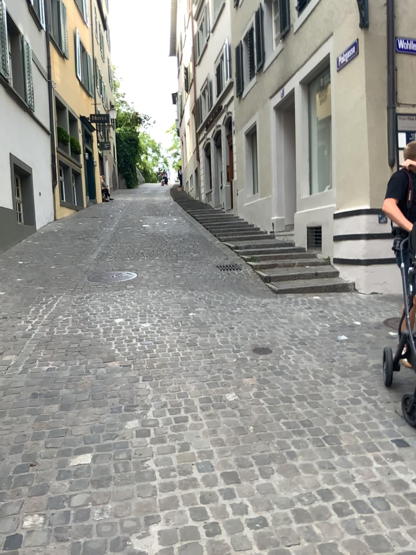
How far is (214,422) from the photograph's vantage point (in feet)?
9.37

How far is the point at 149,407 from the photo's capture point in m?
3.05

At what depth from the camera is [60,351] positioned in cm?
402

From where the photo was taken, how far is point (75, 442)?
263 cm

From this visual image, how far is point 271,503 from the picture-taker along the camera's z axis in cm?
213

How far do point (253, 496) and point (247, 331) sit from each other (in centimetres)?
242

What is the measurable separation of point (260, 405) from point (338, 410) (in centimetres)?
51

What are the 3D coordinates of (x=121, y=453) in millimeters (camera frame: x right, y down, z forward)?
(-471, 998, 2529)

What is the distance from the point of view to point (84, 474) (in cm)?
234

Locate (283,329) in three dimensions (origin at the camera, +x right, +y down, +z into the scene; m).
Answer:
(0.77, 0.58, 4.61)

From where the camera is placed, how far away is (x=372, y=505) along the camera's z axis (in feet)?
6.97

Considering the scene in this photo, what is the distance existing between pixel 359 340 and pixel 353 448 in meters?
1.81

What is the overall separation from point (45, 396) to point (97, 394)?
0.36 meters

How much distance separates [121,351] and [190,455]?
1.68m

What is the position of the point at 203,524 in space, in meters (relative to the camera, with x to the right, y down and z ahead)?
(-0.01, 1.09, 1.99)

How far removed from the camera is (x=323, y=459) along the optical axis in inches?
97.2

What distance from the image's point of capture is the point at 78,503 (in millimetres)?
2137
